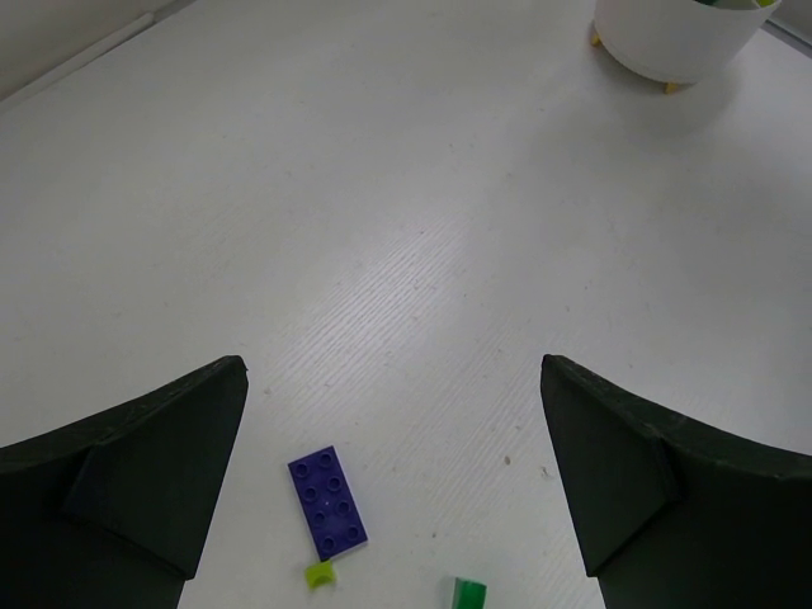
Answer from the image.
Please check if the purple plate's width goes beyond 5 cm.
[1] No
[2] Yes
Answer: 1
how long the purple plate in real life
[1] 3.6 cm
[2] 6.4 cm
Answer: 2
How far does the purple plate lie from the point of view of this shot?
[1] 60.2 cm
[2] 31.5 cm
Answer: 2
